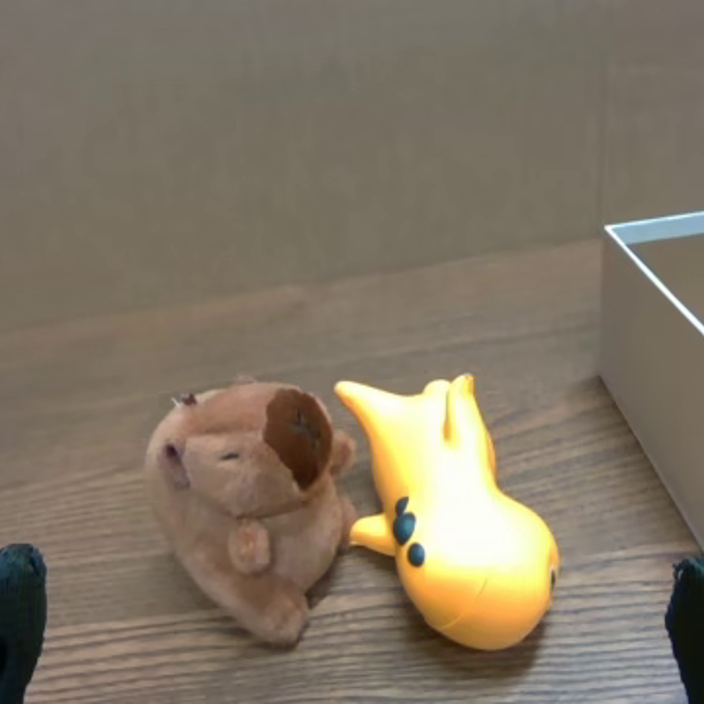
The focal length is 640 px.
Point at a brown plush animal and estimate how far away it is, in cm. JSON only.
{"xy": [247, 458], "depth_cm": 24.7}
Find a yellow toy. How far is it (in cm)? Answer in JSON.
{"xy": [468, 540], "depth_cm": 23.8}
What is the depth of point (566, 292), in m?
0.520
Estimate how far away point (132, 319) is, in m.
0.609
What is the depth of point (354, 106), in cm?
53.5
